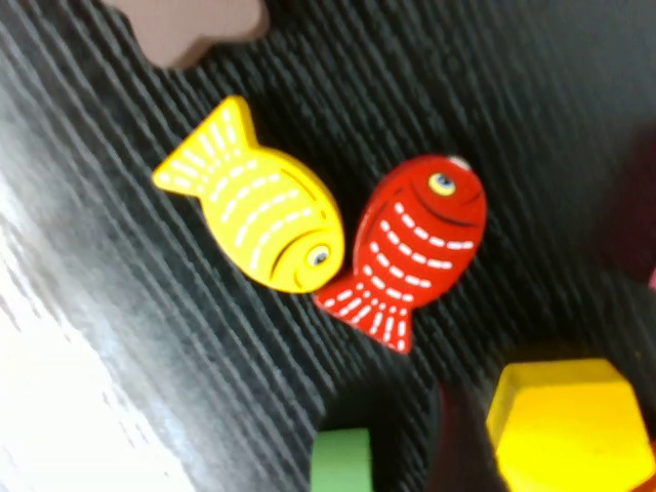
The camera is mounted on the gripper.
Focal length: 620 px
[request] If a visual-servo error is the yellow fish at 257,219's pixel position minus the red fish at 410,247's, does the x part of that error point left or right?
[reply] Left
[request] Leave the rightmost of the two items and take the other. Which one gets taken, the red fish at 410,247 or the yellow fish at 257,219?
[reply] The yellow fish
